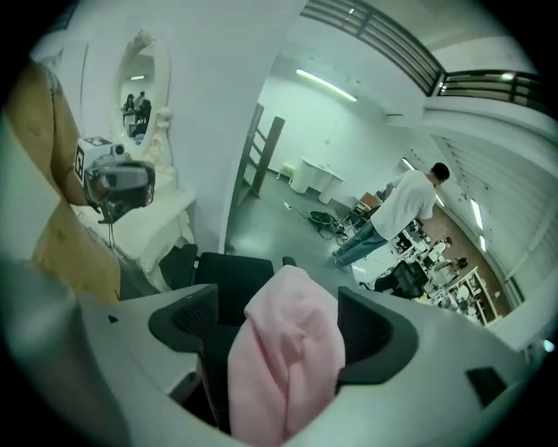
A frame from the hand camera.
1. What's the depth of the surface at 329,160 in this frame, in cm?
305.1 cm.
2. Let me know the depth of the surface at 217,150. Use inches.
21.0 in.
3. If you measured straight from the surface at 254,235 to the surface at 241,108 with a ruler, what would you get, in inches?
59.6 in.
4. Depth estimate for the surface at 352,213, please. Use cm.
326.4 cm.
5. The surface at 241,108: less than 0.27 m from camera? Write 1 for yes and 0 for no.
0
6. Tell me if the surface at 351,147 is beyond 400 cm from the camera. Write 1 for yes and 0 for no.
0
